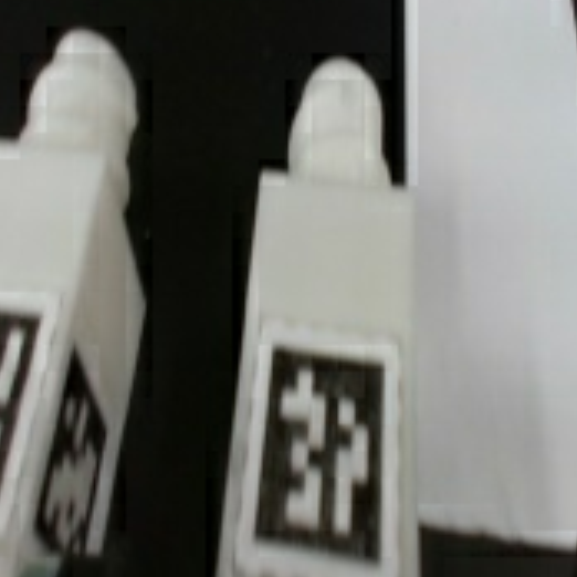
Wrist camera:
From this vantage point, how far off is the surface at [542, 286]? Tell me briefly.
=> Looking through the camera, the surface at [542, 286] is about 5.1in away.
Could you estimate how far the surface at [28, 389] is from the camera? Tell me briefly.
=> In this image, the depth of the surface at [28, 389] is roughly 3.6in.
Distance between the surface at [542, 286] and the surface at [349, 223] please
Tell me briefly.
=> The Euclidean distance from the surface at [542, 286] to the surface at [349, 223] measures 2.4in.
